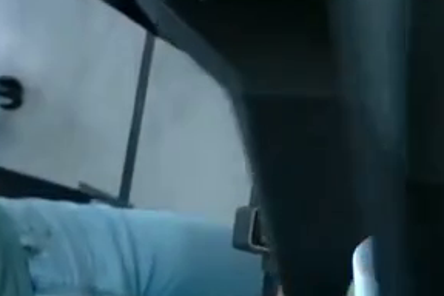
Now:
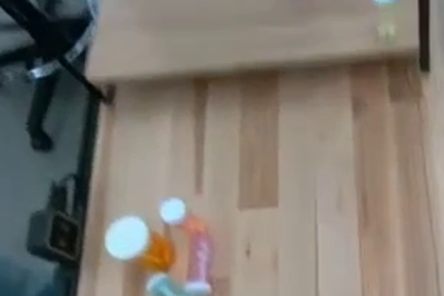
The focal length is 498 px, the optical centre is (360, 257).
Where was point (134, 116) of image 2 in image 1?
hidden
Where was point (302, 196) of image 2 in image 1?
out of view
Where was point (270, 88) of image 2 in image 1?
out of view
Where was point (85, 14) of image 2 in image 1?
out of view
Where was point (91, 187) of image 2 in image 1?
hidden
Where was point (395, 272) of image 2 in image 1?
out of view
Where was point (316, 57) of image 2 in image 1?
out of view
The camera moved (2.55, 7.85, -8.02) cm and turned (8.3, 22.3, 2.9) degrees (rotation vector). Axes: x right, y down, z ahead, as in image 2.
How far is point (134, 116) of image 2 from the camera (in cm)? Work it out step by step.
Same point in image 1: hidden, so can't triangulate
Estimated depth ~ 61.4 cm
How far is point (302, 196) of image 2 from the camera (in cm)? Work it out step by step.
Same point in image 1: out of view, so can't triangulate
Estimated depth ~ 55.0 cm
